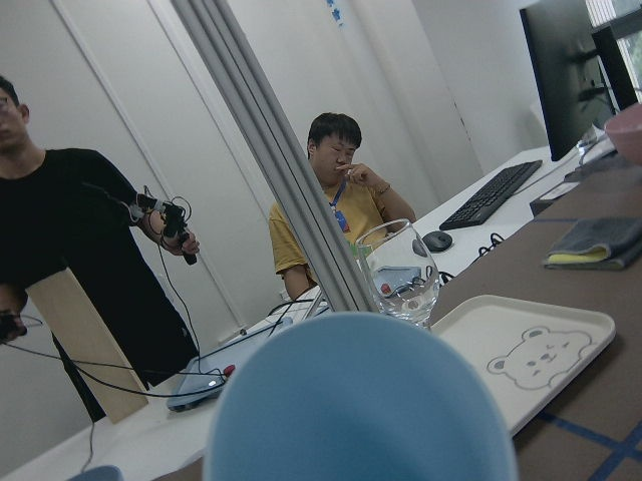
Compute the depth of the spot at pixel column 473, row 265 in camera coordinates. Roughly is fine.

Depth: 726 millimeters.

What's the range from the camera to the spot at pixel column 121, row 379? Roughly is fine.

I'd say 1116 millimeters.

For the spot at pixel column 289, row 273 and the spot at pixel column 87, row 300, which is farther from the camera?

The spot at pixel column 289, row 273.

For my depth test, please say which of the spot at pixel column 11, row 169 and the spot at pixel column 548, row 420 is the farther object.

Looks like the spot at pixel column 11, row 169.

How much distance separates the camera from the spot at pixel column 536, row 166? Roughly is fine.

1220 millimeters or so.

